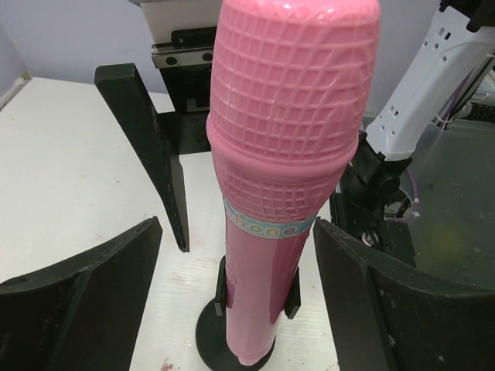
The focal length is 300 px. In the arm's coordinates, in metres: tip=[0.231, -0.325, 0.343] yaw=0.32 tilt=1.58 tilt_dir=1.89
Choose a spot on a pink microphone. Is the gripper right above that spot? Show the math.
Pink microphone: at (295, 59)
Going straight down, the gripper lands at: (228, 360)
Error right in the image: about 0.010 m
Error up in the image: about -0.019 m (as if seen from straight overhead; perspective puts the point's pixel above the landing spot)
Image right, in the arm's axes = (cos(yaw), sin(yaw)) = (cos(0.32), sin(0.32)) = (0.949, 0.315)
Image up, in the arm's axes = (-sin(yaw), cos(yaw)) = (-0.315, 0.949)
Move = error right * image right + error up * image up = 0.010 * (0.949, 0.315) + (-0.019) * (-0.315, 0.949) = (0.015, -0.015) m
Goal = tip + move = (0.231, -0.325) + (0.015, -0.015) = (0.246, -0.340) m
Distance to move = sqrt(0.015^2 + (-0.015)^2) = 0.021 m
Lined up (within 0.02 m)? 0.021 >= 0.02, so no
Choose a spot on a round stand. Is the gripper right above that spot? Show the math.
Round stand: at (215, 353)
Going straight down, the gripper lands at: (228, 360)
Error right in the image: about -0.017 m
Error up in the image: about 0.008 m
Image right, in the arm's axes = (cos(yaw), sin(yaw)) = (cos(0.32), sin(0.32)) = (0.949, 0.315)
Image up, in the arm's axes = (-sin(yaw), cos(yaw)) = (-0.315, 0.949)
Move = error right * image right + error up * image up = -0.017 * (0.949, 0.315) + 0.008 * (-0.315, 0.949) = (-0.019, 0.002) m
Goal = tip + move = (0.231, -0.325) + (-0.019, 0.002) = (0.212, -0.323) m
Distance to move = sqrt((-0.019)^2 + 0.002^2) = 0.019 m
Lined up (within 0.02 m)? 0.019 < 0.02, so yes
